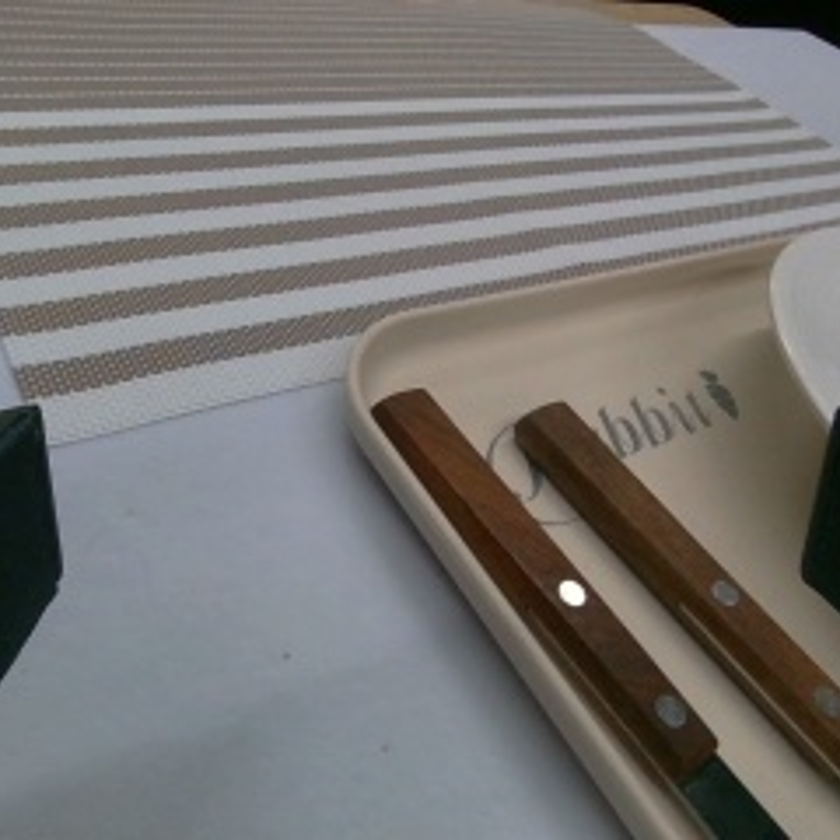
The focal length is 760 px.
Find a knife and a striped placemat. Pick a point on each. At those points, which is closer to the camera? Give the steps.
Knife: pixel (621, 684), depth ≈ 14.2 cm
Striped placemat: pixel (250, 173), depth ≈ 26.7 cm
Depths: 14.2 < 26.7
Closer to the camera: knife
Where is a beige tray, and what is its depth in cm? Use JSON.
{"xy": [631, 341], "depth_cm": 24.1}
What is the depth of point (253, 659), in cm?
14.4
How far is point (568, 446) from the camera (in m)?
0.19
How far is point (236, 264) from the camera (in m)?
0.23
